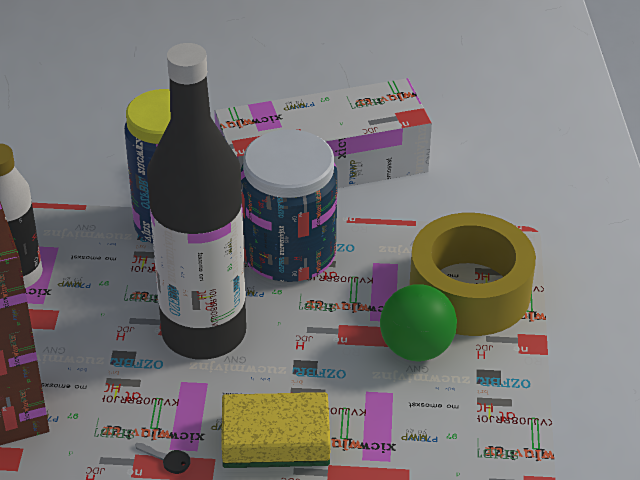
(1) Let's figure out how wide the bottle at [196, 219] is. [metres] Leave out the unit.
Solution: 0.07
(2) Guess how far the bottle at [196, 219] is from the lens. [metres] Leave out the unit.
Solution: 1.25
